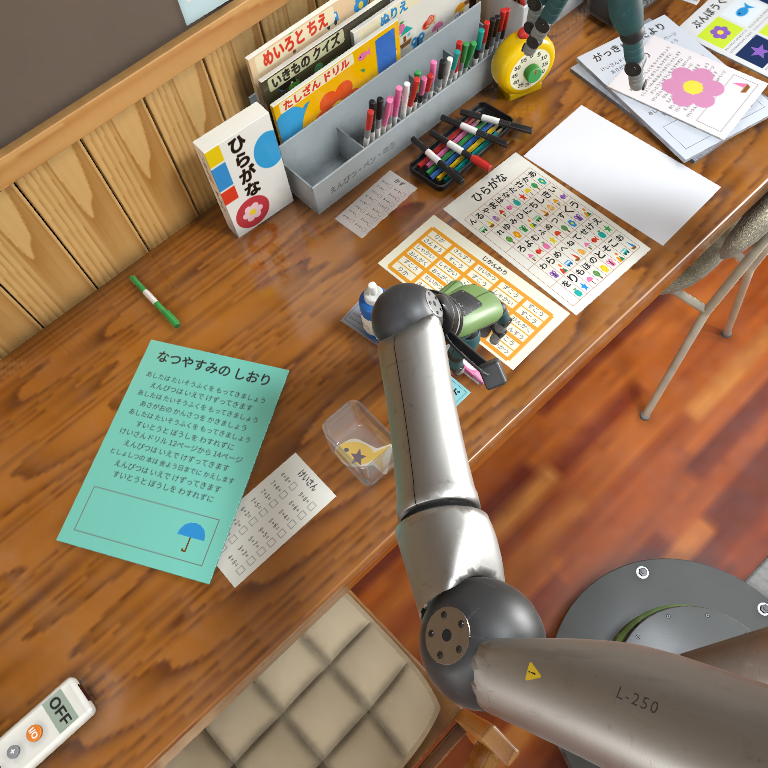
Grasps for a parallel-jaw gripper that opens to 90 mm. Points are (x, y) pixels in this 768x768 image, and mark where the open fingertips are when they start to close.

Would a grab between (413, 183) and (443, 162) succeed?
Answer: Yes

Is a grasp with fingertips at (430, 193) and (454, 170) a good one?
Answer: Yes

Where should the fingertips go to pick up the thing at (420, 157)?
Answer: [[411, 187], [450, 160]]

